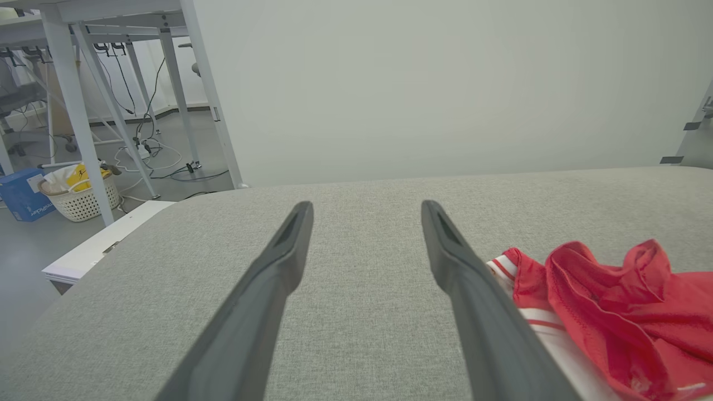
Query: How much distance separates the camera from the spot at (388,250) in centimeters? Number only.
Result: 30.6
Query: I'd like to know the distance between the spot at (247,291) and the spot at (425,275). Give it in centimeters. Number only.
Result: 23.4
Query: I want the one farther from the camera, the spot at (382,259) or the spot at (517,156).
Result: spot at (517,156)
